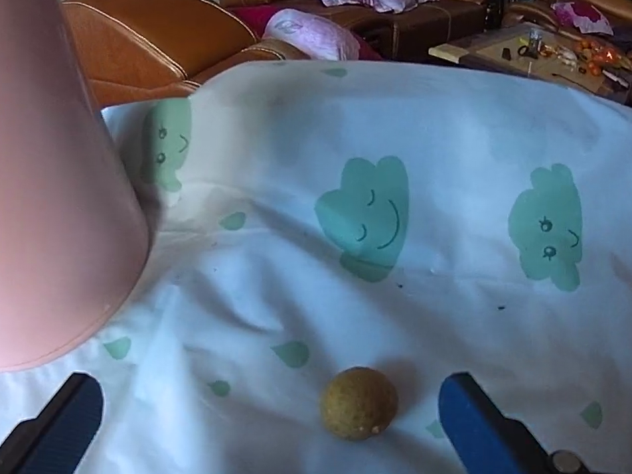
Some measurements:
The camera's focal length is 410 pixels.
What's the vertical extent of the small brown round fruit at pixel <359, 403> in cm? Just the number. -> 1.7
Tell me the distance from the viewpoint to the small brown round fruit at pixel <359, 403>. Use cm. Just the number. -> 11.7
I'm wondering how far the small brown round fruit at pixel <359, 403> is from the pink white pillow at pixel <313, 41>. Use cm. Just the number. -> 112.6
